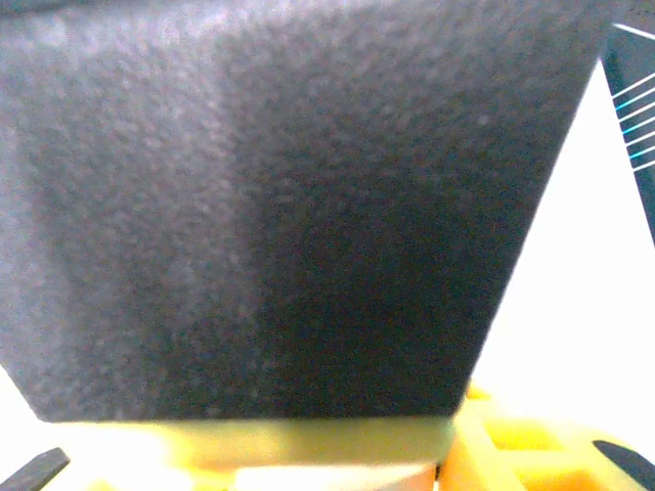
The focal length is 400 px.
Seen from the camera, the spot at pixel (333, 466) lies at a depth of 7 cm.
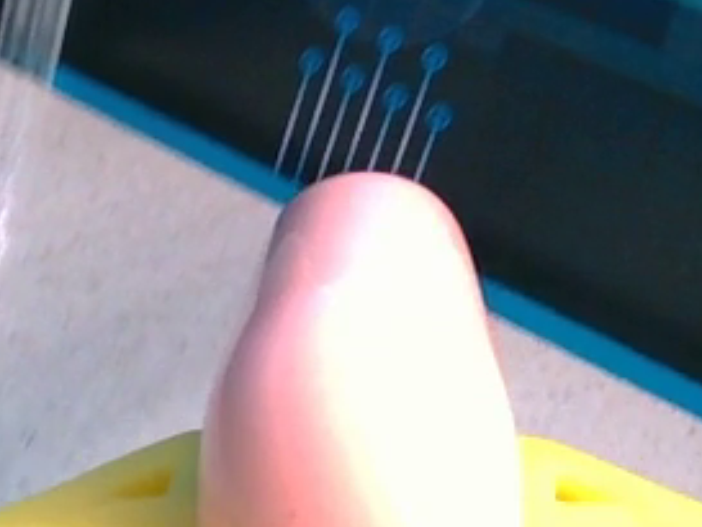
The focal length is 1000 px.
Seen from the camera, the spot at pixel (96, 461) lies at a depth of 43 cm.
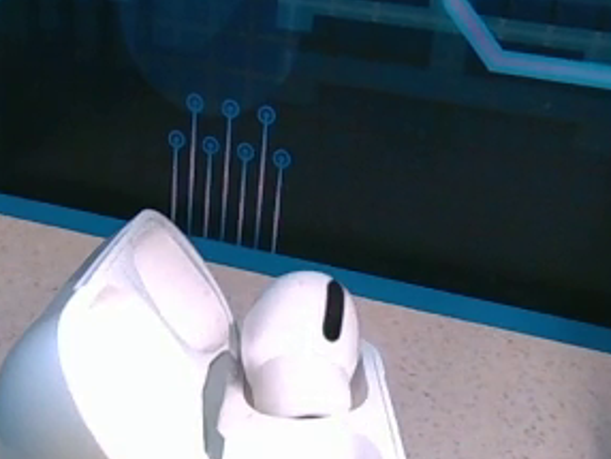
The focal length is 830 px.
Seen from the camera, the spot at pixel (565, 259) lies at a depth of 73 cm.
